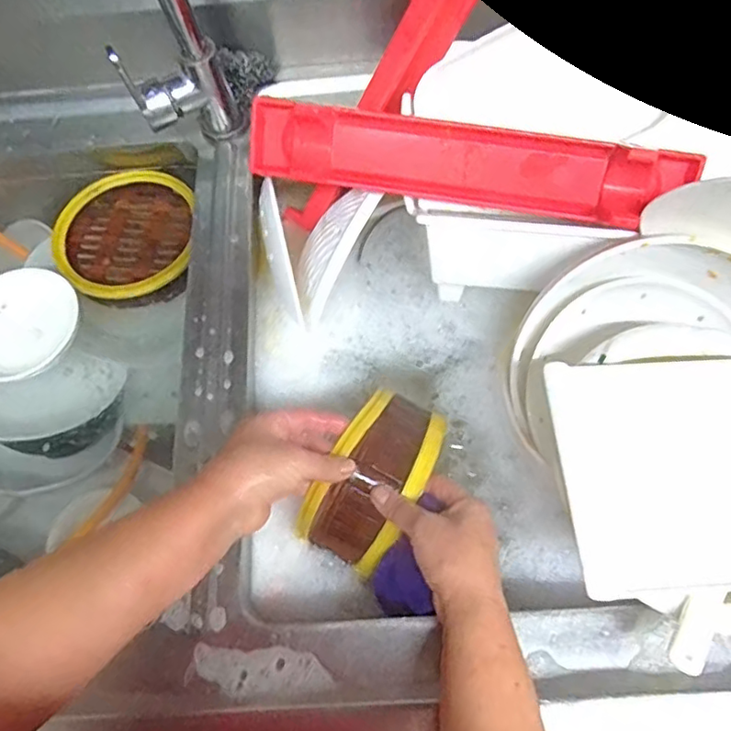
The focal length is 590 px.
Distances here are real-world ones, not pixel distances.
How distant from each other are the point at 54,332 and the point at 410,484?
41.1 cm

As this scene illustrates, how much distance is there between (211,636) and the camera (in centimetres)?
45.7

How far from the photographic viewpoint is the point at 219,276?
0.58 metres

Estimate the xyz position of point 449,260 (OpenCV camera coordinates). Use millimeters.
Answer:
(82, -102, 577)

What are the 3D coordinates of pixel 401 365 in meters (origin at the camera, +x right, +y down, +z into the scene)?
(0.037, 0.000, 0.605)

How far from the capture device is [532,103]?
55.8 cm

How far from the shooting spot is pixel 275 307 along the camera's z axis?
61.5 centimetres

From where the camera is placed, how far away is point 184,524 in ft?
1.28

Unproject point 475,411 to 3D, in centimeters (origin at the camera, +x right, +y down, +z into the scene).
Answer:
(10.7, 4.5, 57.8)

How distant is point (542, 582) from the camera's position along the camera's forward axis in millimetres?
501

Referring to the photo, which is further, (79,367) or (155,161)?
(155,161)

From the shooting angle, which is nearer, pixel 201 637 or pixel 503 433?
pixel 201 637

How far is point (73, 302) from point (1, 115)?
0.25 meters

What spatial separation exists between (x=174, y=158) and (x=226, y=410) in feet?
1.08

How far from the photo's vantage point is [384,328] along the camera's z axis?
0.62 meters

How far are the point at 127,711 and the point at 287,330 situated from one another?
35.1 cm

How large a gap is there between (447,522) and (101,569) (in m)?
0.23

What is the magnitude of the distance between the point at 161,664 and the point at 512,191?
491 mm

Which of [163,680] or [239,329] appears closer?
[163,680]

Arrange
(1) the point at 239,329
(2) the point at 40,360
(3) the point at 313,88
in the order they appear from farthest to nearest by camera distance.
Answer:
1. (3) the point at 313,88
2. (2) the point at 40,360
3. (1) the point at 239,329

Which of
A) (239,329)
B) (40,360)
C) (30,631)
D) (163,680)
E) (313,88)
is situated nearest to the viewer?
(30,631)

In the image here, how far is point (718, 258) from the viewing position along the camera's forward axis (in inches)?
20.16

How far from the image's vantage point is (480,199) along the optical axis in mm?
553
